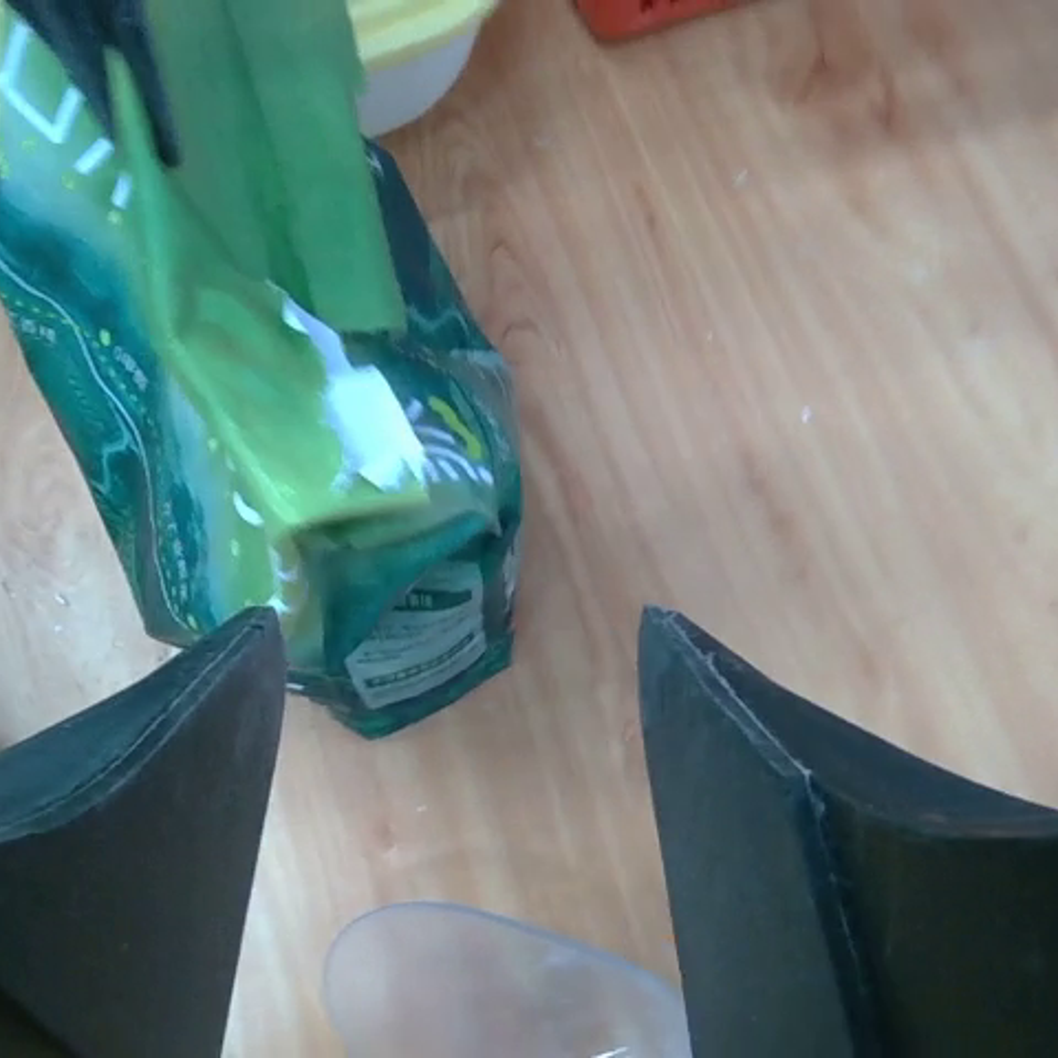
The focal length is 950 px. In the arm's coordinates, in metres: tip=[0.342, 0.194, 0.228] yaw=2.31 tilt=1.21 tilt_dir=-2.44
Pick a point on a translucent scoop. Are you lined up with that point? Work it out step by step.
Translucent scoop: pixel (457, 981)
Spot straight below the gripper: (410, 755)
Offset right in the picture ≈ 0.017 m
Offset up in the picture ≈ -0.076 m
Picture right, in the arm's axes = (cos(yaw), sin(yaw)) = (cos(2.31), sin(2.31)) = (-0.674, 0.739)
Picture up, in the arm's axes = (-sin(yaw), cos(yaw)) = (-0.739, -0.674)
Move = offset right × picture right + offset up × picture up = 0.017 × (-0.674, 0.739) + (-0.076) × (-0.739, -0.674) = (0.045, 0.064) m
Target = tip + move = (0.342, 0.194) + (0.045, 0.064) = (0.387, 0.258) m
Length of the move = √(0.045² + 0.064²) = 0.078 m
Lined up (within 0.02 m)? 0.078 ≥ 0.02, so no
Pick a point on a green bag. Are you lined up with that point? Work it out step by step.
Green bag: pixel (270, 369)
Spot straight below the gripper: (410, 755)
Offset right in the picture ≈ -0.034 m
Offset up in the picture ≈ 0.056 m
Picture right, in the arm's axes = (cos(yaw), sin(yaw)) = (cos(2.31), sin(2.31)) = (-0.674, 0.739)
Picture up, in the arm's axes = (-sin(yaw), cos(yaw)) = (-0.739, -0.674)
Move = offset right × picture right + offset up × picture up = -0.034 × (-0.674, 0.739) + 0.056 × (-0.739, -0.674) = (-0.018, -0.063) m
Target = tip + move = (0.342, 0.194) + (-0.018, -0.063) = (0.324, 0.131) m
Length of the move = √((-0.018)² + (-0.063)²) = 0.066 m
Lined up (within 0.02 m)? 0.066 ≥ 0.02, so no
